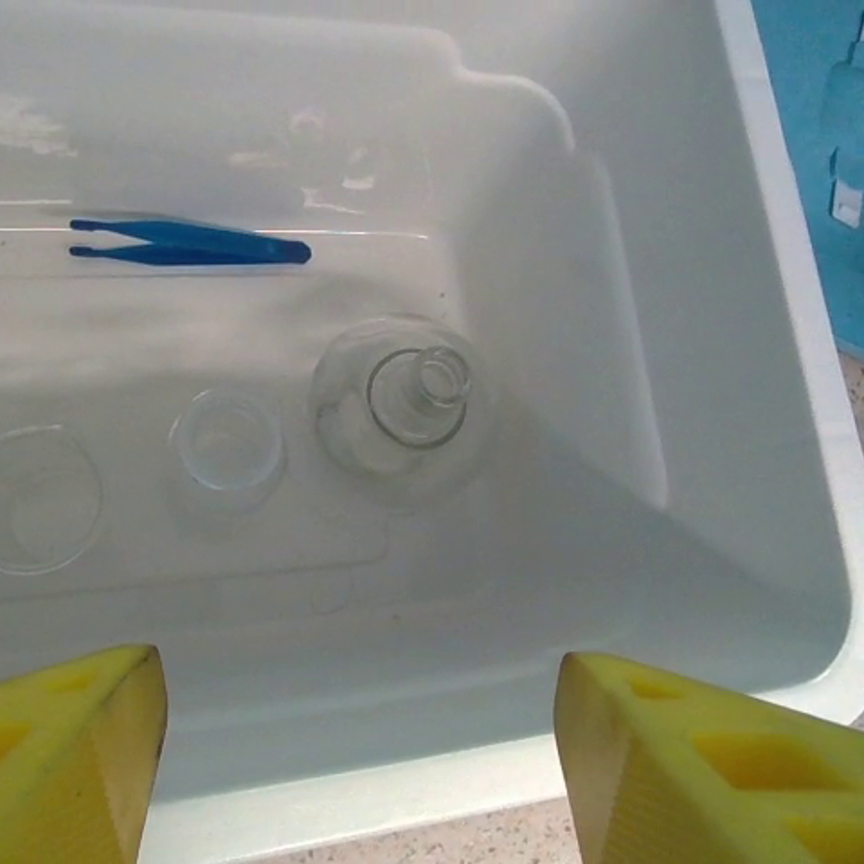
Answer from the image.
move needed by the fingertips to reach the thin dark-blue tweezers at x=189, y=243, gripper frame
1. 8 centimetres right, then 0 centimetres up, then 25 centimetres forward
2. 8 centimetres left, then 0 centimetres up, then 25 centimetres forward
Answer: 2. 8 centimetres left, then 0 centimetres up, then 25 centimetres forward
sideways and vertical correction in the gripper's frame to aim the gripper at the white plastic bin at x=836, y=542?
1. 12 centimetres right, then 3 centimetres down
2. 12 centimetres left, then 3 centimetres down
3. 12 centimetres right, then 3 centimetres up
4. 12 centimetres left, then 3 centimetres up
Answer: 1. 12 centimetres right, then 3 centimetres down
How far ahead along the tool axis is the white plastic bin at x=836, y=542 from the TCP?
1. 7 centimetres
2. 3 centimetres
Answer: 1. 7 centimetres
